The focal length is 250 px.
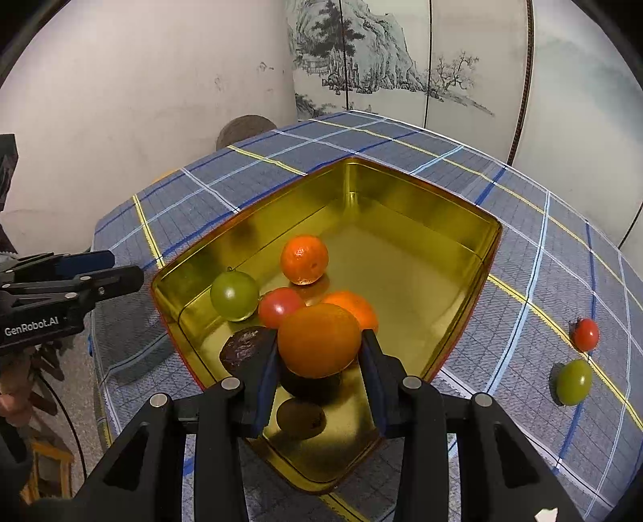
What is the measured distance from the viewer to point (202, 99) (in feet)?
3.677

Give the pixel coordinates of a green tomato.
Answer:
[573, 382]

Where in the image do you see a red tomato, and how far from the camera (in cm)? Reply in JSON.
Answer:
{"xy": [279, 307], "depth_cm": 15.5}

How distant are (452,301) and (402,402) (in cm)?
13.7

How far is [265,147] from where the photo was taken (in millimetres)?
415

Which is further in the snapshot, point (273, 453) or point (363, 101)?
point (363, 101)

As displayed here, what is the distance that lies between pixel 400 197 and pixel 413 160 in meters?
0.163

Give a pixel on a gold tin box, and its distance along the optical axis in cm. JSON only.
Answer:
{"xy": [461, 225], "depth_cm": 20.2}

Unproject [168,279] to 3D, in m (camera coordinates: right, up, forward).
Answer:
(-0.114, -0.005, 0.161)

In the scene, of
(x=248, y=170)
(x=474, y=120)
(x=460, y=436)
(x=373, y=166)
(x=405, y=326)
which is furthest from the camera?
(x=474, y=120)

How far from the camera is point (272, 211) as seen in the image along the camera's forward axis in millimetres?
211

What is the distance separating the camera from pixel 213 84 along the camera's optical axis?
3.605ft

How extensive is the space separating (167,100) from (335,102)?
3.353 ft

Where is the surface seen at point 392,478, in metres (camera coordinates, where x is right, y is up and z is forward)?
(0.043, -0.121, 0.103)

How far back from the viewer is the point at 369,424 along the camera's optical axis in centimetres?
12.7

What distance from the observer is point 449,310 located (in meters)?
0.174

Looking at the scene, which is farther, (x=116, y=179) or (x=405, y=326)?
(x=116, y=179)

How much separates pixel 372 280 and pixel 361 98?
4.240ft

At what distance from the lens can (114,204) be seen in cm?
113.1

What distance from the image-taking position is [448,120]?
0.757 metres
